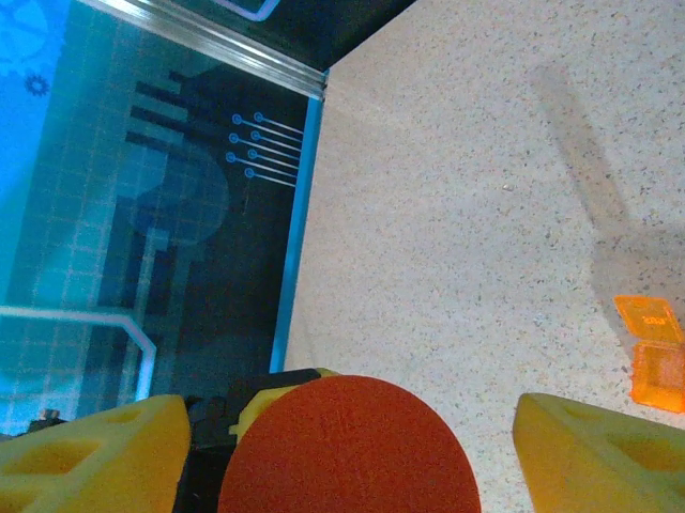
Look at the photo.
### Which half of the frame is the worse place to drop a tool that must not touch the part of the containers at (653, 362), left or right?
Right

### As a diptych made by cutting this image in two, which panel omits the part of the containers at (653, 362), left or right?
Left

